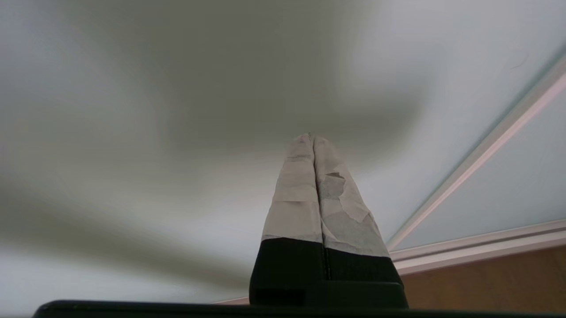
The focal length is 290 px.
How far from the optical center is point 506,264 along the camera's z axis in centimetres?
82.1

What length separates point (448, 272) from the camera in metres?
0.813

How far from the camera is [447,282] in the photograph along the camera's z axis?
2.636ft

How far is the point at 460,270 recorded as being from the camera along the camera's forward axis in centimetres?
81.5

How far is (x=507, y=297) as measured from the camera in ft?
2.563

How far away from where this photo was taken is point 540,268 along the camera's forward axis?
2.679ft

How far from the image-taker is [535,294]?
0.785m

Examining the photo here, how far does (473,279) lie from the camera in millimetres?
805
